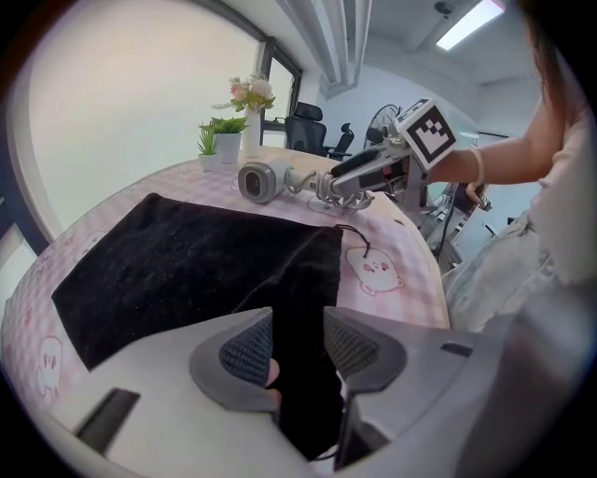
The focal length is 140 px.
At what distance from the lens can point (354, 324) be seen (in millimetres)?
69

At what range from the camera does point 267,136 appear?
1419 millimetres

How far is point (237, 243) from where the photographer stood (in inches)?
6.21

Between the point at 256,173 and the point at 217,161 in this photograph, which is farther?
the point at 217,161

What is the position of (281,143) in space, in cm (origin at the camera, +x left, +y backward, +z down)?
(23.6, -174.6, -134.6)

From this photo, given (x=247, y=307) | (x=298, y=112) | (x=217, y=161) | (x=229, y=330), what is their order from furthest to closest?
1. (x=298, y=112)
2. (x=217, y=161)
3. (x=247, y=307)
4. (x=229, y=330)

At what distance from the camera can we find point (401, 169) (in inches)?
6.15

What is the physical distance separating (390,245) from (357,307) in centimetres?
15.0

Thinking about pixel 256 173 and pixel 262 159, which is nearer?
pixel 256 173

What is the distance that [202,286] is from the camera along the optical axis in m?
0.11

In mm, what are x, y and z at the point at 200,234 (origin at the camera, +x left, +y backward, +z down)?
(123, -157, -6)

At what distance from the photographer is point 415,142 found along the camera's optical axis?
0.376 ft

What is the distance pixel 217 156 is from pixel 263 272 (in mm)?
381

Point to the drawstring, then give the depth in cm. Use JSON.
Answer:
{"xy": [367, 244], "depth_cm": 21.1}

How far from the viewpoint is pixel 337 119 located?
2.22 m

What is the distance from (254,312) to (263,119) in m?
1.66

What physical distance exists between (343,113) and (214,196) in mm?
3185

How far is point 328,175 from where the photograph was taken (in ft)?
0.77
